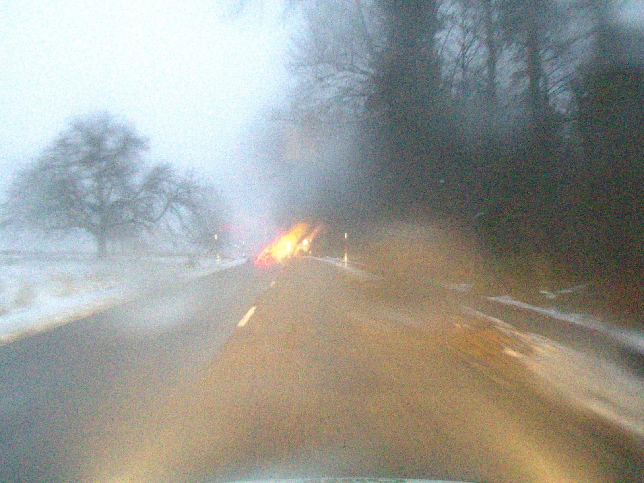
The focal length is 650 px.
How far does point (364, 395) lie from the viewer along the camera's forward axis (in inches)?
274

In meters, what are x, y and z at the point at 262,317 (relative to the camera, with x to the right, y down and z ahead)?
(-1.27, 1.55, 13.90)

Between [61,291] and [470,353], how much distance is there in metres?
14.3

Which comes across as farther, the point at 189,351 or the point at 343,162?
the point at 343,162

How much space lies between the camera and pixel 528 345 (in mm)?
9629

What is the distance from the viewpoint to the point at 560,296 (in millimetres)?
17158

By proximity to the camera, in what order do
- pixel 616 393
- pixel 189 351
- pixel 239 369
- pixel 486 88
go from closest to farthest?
pixel 616 393 → pixel 239 369 → pixel 189 351 → pixel 486 88

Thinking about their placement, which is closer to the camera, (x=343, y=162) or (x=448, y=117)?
(x=448, y=117)

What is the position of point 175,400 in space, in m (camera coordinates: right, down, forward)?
(-1.47, 1.52, 6.54)

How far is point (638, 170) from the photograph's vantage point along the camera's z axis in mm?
12595

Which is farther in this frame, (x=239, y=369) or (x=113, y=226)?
(x=113, y=226)

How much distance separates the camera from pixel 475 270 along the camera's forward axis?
87.3ft

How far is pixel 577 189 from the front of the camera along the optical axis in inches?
711

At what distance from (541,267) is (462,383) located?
12249 millimetres

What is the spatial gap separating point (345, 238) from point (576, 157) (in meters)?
31.4

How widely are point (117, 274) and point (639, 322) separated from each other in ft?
71.8

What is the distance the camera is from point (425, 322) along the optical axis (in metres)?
13.7

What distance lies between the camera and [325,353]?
9.56m

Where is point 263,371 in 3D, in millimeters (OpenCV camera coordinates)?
(-731, 1538, 8077)

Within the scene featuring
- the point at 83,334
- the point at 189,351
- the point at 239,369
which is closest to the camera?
the point at 239,369

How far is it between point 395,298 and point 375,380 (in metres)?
11.9

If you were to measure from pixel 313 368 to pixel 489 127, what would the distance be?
774 inches

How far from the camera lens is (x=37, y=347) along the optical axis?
9974 mm
